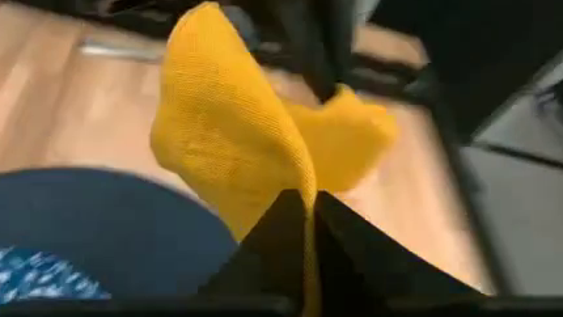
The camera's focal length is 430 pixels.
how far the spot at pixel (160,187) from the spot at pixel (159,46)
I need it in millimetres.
207 millimetres
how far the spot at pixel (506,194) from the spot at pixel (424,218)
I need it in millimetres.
1662 millimetres
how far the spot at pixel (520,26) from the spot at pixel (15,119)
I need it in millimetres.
1617 millimetres
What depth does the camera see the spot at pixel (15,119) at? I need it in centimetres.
38.5 centimetres
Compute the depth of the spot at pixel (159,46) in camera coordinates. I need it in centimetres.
51.5 centimetres
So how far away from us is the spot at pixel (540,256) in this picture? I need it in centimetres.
179.2 centimetres
